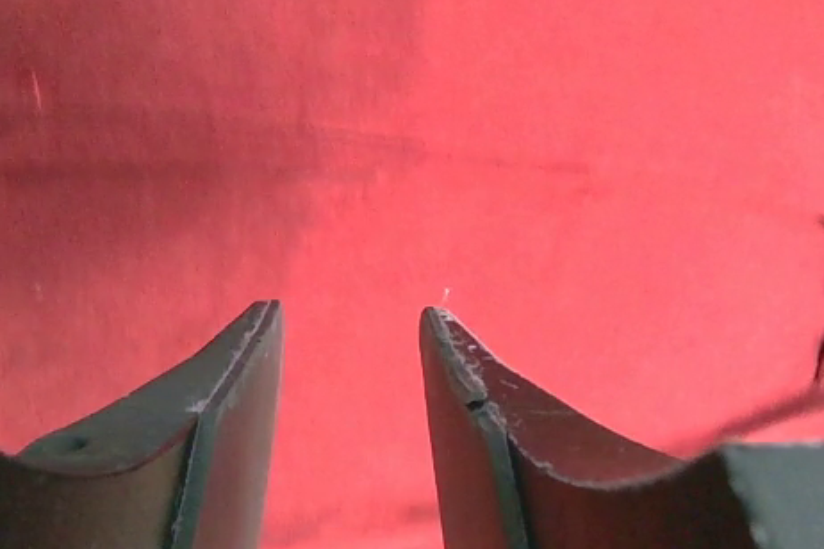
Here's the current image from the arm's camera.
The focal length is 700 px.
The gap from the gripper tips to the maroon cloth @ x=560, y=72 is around 110 mm.
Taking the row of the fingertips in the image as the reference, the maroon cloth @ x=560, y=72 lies above it.
